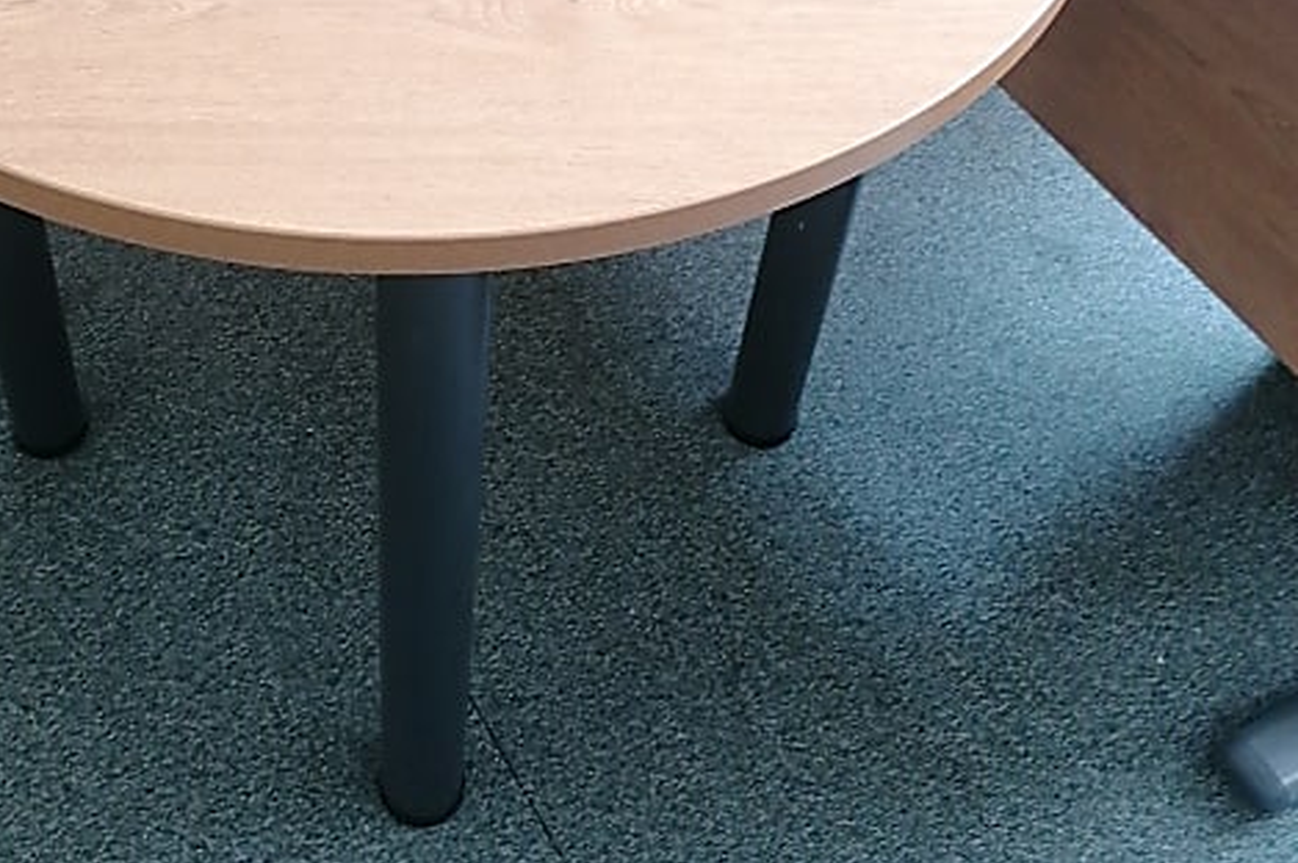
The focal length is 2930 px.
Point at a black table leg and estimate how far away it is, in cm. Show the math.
Location: (427, 529)
Opposite edges: (422, 822), (433, 275)
Apparent size = sqrt((433 - 422)**2 + (822 - 275)**2) = 547 px
Actual size ~ 34.8 cm
Distance = focal length * actual size / apparent size = 2930 * 34.8 / 547 = 186.4 cm
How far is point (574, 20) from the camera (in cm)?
168.0
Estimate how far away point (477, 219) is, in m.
1.585
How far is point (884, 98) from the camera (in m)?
1.644
